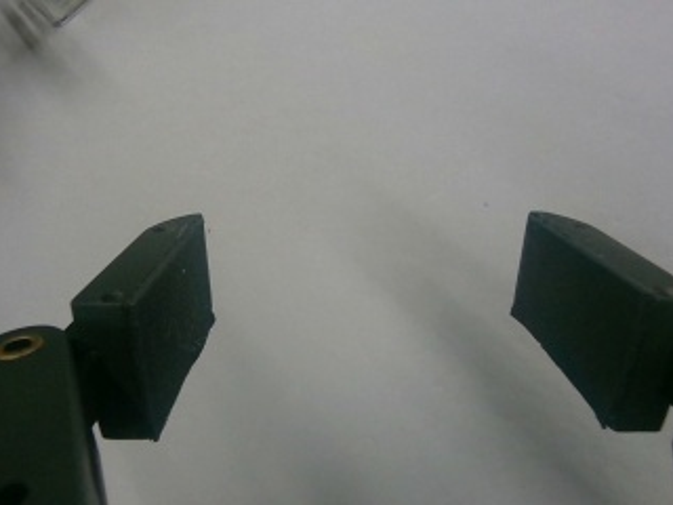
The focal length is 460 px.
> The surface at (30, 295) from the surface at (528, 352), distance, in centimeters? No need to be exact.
Approximately 22 centimeters.
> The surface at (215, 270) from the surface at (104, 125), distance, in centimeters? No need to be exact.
Approximately 13 centimeters.
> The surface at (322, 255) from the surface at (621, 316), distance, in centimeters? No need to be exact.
Approximately 11 centimeters.
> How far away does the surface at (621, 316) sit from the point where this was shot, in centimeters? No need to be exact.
The depth is 7 centimeters.
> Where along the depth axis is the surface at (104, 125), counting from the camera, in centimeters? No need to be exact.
Approximately 25 centimeters.
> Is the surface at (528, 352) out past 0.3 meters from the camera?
no
